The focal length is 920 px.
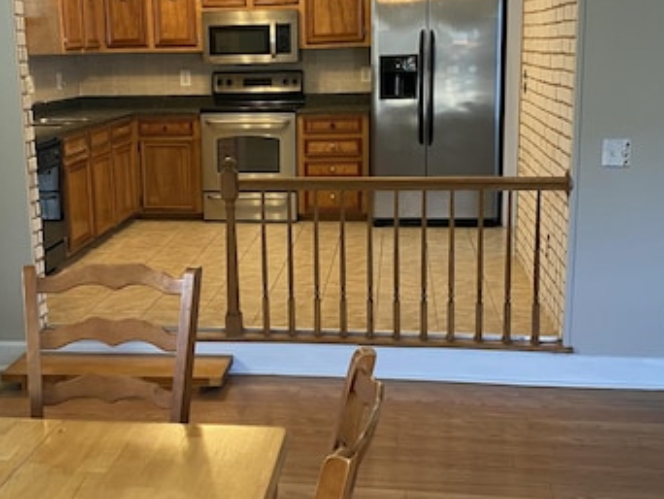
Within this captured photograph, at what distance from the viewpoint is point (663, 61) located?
12.8ft

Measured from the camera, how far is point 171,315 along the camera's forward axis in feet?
15.8

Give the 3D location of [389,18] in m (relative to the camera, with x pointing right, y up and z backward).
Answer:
(0.41, 1.67, -6.68)

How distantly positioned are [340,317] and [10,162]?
1.70 meters

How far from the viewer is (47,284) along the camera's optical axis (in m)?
2.16

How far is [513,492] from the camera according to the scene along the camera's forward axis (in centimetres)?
319

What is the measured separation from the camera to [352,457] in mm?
1171

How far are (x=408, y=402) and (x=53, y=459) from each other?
2.37m

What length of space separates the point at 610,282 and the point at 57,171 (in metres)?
3.34

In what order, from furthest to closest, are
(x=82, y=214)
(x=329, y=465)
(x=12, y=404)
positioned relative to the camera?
(x=82, y=214), (x=12, y=404), (x=329, y=465)

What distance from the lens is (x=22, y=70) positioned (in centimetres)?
415

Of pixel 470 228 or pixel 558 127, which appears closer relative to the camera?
pixel 558 127

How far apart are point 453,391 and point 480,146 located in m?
3.02

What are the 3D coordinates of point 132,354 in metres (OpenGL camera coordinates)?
(-0.96, -0.51, -4.41)

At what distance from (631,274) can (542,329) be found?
1.96 feet

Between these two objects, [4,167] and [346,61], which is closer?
[4,167]

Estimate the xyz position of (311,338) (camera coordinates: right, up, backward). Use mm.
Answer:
(-98, -418, -4342)

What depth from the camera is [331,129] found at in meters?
7.15

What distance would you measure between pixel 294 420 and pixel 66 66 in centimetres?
467

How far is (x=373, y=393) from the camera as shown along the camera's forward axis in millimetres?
1354

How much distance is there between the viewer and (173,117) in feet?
23.9

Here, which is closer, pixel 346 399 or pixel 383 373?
pixel 346 399

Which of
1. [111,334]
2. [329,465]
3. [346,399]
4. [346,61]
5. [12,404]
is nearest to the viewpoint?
[329,465]
